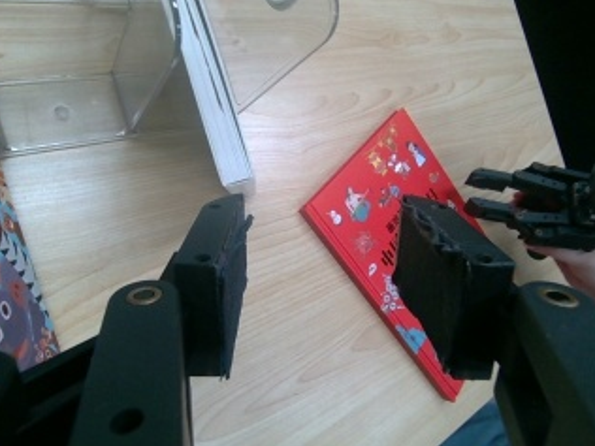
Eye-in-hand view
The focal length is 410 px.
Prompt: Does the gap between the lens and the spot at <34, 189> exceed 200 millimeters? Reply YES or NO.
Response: YES

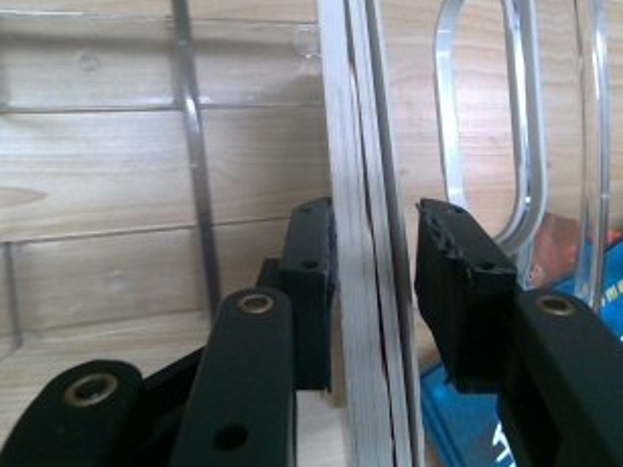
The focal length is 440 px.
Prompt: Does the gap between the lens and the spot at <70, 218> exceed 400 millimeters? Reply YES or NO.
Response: NO

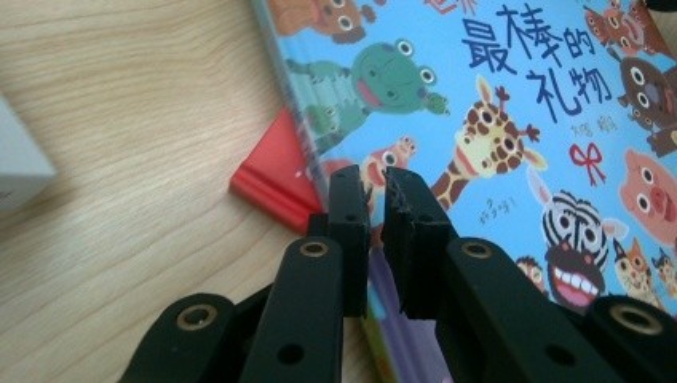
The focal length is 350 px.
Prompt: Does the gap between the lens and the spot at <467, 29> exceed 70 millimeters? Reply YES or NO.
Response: YES

